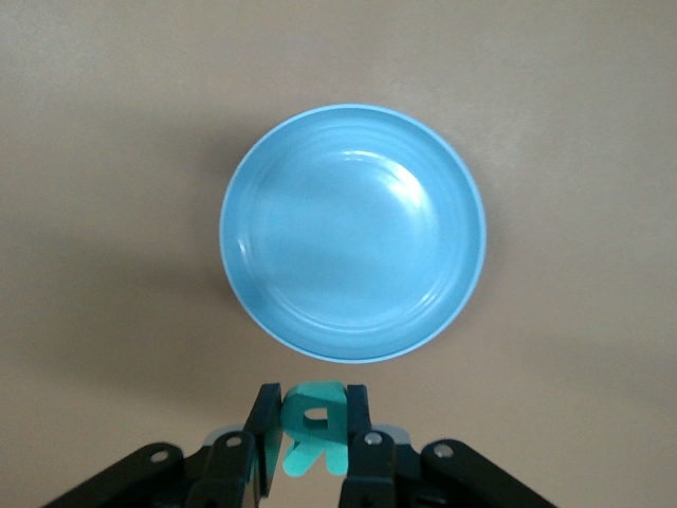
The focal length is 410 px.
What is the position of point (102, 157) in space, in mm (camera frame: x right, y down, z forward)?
(-193, -80, 328)

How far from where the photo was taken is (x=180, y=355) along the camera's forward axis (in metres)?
0.369

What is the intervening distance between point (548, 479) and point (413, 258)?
0.247m

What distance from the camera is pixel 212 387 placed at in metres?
0.375

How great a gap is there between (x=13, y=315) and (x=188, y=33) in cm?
29.9

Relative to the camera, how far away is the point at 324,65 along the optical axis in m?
0.298

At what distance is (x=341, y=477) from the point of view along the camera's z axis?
388mm

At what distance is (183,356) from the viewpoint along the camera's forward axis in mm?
369

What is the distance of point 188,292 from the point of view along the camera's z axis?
0.352 metres

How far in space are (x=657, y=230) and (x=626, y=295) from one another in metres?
0.055

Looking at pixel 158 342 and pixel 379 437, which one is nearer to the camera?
pixel 379 437

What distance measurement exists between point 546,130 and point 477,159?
0.052m

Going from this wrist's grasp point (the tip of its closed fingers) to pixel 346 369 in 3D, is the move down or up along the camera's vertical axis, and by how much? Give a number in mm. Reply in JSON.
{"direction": "down", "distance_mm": 40}

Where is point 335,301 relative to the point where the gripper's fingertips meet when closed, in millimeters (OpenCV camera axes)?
(7, -23, 173)

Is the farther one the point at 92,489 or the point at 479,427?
the point at 479,427

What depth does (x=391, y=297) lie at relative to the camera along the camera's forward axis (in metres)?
0.332

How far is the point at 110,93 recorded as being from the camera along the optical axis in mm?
315

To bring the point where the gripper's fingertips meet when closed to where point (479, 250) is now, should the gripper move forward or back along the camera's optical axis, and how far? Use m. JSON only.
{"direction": "forward", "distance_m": 0.132}

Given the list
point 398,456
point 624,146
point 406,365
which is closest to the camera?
point 398,456

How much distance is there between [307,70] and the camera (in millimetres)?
299

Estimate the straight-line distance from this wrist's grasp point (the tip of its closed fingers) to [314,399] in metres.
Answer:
0.021

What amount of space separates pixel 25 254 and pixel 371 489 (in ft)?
1.288

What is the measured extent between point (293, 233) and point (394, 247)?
80mm

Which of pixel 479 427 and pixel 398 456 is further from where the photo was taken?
pixel 479 427

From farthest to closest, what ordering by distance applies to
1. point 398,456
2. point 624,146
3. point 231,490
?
point 624,146, point 398,456, point 231,490

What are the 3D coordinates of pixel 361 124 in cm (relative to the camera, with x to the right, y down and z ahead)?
(1.5, -9.4, 29.3)

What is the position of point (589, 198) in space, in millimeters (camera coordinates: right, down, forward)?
(187, -43, 305)
